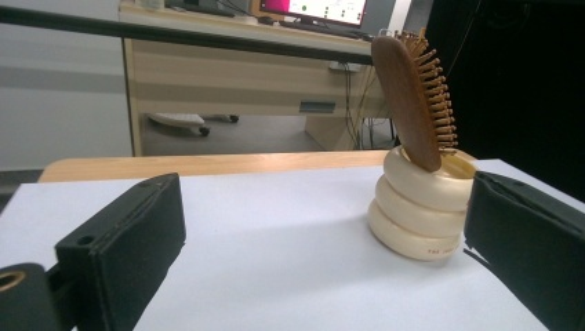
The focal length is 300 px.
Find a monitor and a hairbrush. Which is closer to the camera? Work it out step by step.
Monitor: pixel (348, 14), depth ≈ 174.0 cm
Hairbrush: pixel (413, 82), depth ≈ 22.7 cm
Depths: 22.7 < 174.0
Closer to the camera: hairbrush
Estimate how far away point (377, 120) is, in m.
2.00
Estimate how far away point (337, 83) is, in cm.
159.7
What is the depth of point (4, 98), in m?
1.08
